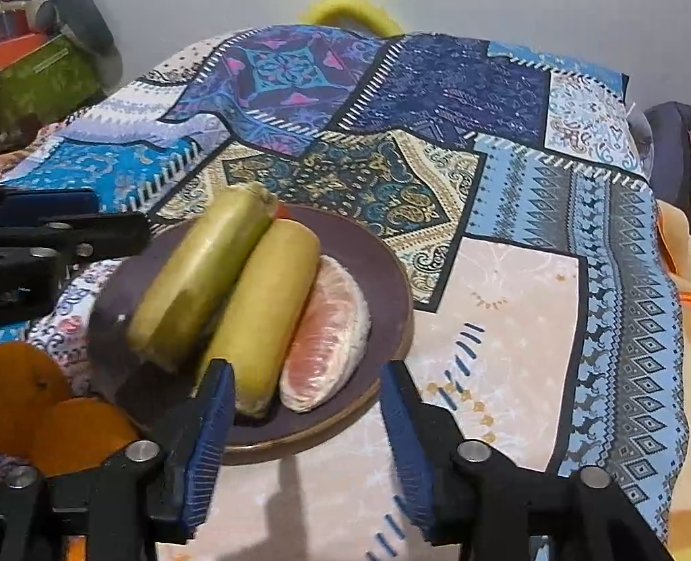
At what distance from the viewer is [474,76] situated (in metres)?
0.403

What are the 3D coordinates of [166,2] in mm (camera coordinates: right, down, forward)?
(-582, -946, 1084)

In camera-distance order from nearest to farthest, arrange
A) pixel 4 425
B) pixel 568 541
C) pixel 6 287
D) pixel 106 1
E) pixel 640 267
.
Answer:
pixel 568 541 → pixel 6 287 → pixel 4 425 → pixel 640 267 → pixel 106 1

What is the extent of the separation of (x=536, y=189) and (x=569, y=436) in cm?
22.0

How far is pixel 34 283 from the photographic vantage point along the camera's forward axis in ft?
0.284

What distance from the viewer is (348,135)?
0.391 meters

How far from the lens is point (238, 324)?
0.193 m

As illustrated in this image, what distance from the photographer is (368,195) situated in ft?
1.079

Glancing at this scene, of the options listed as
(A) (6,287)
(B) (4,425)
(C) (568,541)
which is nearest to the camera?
(C) (568,541)

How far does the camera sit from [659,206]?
305 mm

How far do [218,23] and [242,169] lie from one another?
3.678ft

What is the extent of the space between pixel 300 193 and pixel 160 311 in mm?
178

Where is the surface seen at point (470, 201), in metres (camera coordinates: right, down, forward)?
(0.102, -0.063, 0.323)

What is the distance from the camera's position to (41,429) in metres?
0.145

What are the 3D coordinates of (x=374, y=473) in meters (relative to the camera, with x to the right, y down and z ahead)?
(0.015, 0.091, 0.181)

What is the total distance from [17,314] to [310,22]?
1.283 m

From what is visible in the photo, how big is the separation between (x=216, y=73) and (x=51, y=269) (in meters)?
0.410

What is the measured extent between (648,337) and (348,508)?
0.686 ft

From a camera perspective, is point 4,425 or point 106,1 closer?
point 4,425

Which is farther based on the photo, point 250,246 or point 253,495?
point 250,246

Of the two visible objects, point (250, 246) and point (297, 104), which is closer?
point (250, 246)

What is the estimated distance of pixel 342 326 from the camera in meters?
0.207

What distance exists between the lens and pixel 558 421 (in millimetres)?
191
